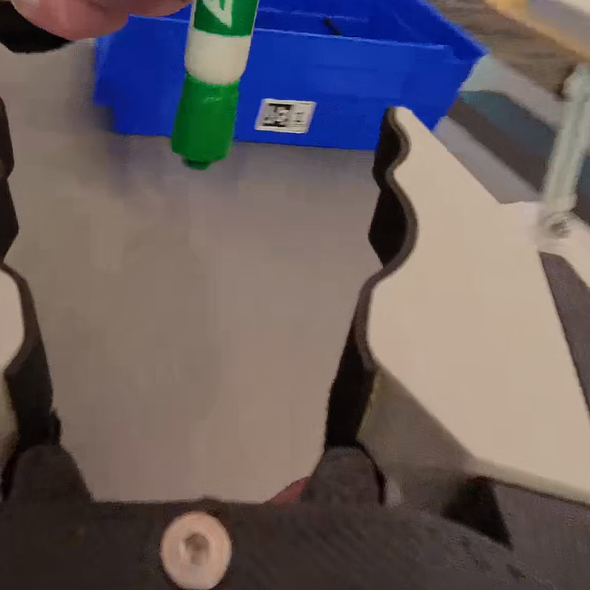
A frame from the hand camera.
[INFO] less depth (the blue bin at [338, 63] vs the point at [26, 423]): point at [26, 423]
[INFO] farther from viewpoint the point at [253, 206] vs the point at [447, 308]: point at [253, 206]
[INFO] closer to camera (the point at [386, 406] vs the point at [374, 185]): point at [386, 406]
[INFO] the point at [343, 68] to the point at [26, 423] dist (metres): 0.40
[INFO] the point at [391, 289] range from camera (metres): 0.09
